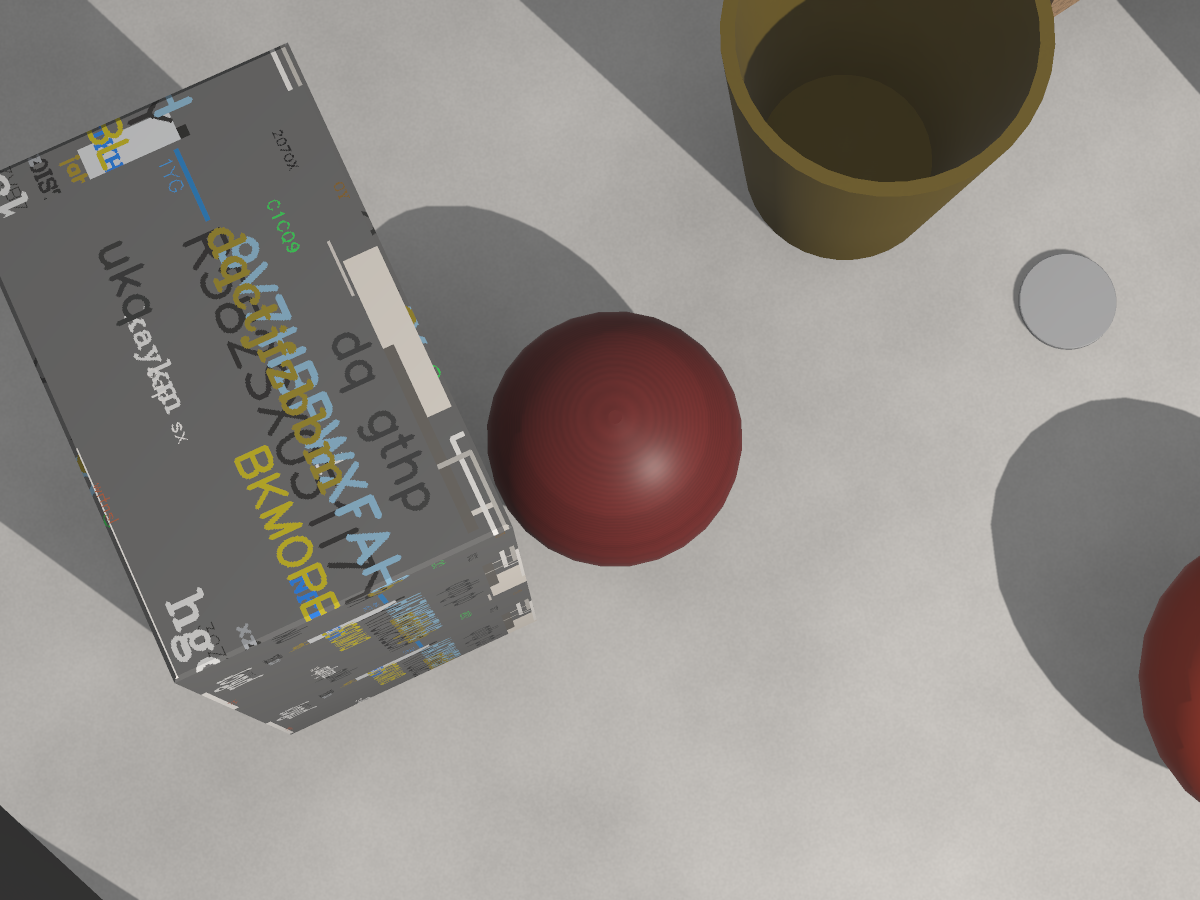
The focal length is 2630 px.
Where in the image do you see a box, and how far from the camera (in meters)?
(255, 401), 0.445 meters

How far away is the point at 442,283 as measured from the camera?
62.0 centimetres

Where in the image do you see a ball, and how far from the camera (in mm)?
[614,438], 557 mm

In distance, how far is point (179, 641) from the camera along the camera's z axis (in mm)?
439

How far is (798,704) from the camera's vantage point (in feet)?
1.982

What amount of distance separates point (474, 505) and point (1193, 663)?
18.7cm

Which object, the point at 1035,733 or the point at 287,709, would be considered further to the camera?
the point at 1035,733

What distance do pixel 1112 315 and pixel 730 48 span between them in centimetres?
13.8

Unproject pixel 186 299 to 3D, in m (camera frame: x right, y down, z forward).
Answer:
(-0.070, -0.026, 0.448)

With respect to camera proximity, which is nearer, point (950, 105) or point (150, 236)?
point (150, 236)

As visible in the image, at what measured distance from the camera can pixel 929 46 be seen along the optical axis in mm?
592

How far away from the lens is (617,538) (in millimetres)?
567

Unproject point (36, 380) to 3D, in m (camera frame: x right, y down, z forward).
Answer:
(-0.132, -0.016, 0.616)

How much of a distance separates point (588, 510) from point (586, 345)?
36 millimetres

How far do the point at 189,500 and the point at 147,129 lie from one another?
0.065 m

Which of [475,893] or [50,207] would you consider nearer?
[50,207]

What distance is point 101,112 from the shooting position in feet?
2.056

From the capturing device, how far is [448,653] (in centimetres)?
58.8

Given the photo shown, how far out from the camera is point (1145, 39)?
62.9cm
